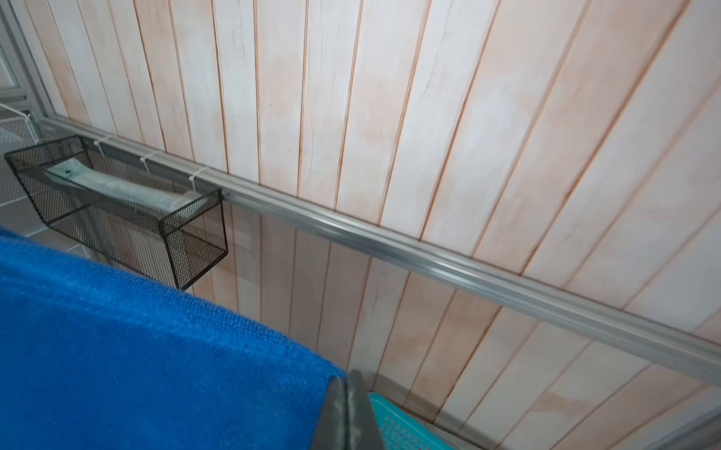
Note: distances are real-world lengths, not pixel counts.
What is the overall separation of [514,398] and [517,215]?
32.9 cm

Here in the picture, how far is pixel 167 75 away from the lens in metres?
0.440

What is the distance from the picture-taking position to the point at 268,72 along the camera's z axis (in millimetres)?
388

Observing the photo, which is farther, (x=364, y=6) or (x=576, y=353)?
(x=576, y=353)

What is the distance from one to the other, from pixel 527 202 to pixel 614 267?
4.90 inches

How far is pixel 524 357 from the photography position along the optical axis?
458 mm

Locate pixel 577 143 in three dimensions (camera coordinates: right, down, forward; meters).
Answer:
(0.228, -0.081, 0.312)

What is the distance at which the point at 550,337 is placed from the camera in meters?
0.428

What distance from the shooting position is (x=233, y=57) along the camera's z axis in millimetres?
394

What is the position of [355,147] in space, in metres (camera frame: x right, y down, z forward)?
(-0.009, -0.102, 0.397)

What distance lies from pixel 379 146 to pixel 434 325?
301 mm

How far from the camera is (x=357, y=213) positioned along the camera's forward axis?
44.5cm

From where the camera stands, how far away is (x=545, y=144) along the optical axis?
0.322 metres

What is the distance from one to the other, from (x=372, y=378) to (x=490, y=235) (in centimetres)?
39.5

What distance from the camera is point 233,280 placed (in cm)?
62.2

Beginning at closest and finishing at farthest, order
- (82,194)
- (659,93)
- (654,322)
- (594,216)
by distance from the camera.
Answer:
(659,93) < (594,216) < (654,322) < (82,194)

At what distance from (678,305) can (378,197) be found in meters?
0.370

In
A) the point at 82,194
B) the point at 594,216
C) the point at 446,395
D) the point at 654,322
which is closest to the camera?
the point at 594,216

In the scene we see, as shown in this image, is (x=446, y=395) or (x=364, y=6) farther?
(x=446, y=395)

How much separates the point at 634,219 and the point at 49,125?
37.21 inches

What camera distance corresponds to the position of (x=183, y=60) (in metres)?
0.420

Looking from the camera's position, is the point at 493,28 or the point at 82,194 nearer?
the point at 493,28

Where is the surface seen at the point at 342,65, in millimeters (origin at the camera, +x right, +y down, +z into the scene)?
(-24, -188, 355)
